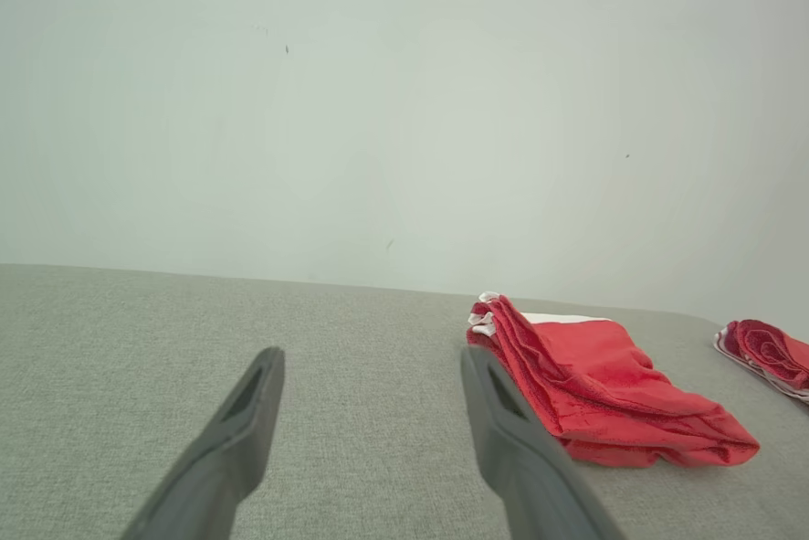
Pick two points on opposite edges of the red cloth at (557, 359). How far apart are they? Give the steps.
Physical size: about 16.7 cm
Edges: (486, 302), (689, 465)
Size in pixels = sqrt((689 - 486)^2 + (465 - 302)^2) = 260 px
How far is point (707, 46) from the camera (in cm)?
65.7
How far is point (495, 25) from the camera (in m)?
0.604
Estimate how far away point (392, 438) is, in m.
0.266
